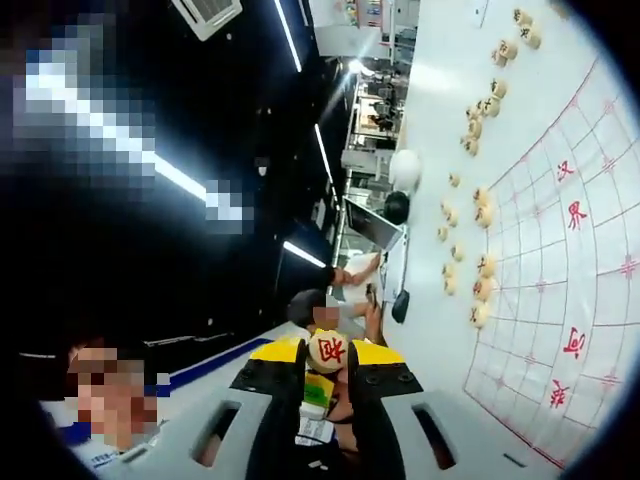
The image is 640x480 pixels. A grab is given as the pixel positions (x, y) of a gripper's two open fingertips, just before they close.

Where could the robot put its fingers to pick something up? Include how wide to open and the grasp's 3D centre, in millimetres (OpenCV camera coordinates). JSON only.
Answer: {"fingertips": [[454, 260], [463, 241]], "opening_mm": 39, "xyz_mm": [202, 16, 277]}

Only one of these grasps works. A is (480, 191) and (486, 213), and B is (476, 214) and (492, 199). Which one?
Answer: B

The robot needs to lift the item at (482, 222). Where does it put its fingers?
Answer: [[476, 234], [489, 177]]

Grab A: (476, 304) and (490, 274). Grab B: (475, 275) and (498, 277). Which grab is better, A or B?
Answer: B

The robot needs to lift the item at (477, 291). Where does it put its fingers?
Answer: [[472, 280], [500, 283]]

